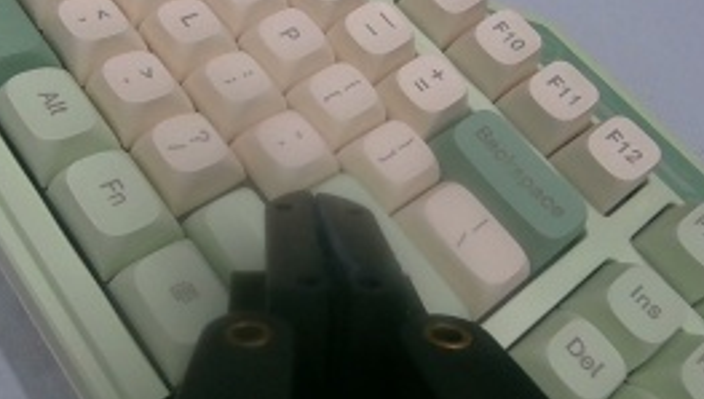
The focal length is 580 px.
How far does the spot at pixel <188, 354> lie from the point of view of this shot? A rough figure will do.
Answer: About 9 cm from the camera.
How far does the Backspace key at <509, 180> lie from the point of view of this shot? A rough figure will do.
Answer: About 13 cm from the camera.
How far does the spot at pixel <384, 301> lie from the point of view of this shot? A rough figure will do.
Answer: About 8 cm from the camera.
How far does the spot at pixel <547, 92> lie from the point of view of this shot? A rough figure will do.
Answer: About 15 cm from the camera.
How far does the spot at pixel <606, 9> lie from the point of view of this shot? A rough figure will do.
Answer: About 25 cm from the camera.
How far does the spot at pixel <95, 228> lie from the point of view of this shot? A rough figure will do.
Answer: About 10 cm from the camera.
